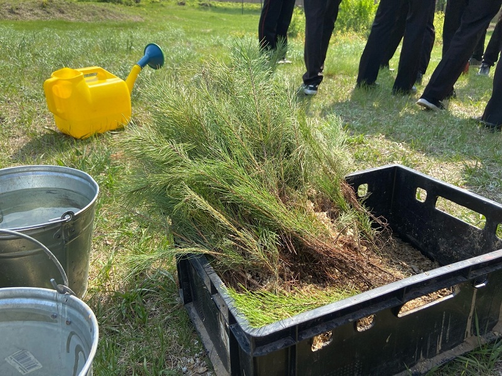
Of the yellow watering can and the spot at 36,193, the one with the larger depth is the yellow watering can.
The scene depth at the spot at 294,247 is 1.42m.
In this image, the depth of the spot at 7,275 is roughly 1.45m.
Straight-line distance, the spot at 294,247 to the yellow watering can @ 95,96: 1.07m.
The scene depth at the spot at 127,320 is 1.52m.
The 3D distance between the spot at 7,275 and the spot at 36,193 comes to 0.24m.
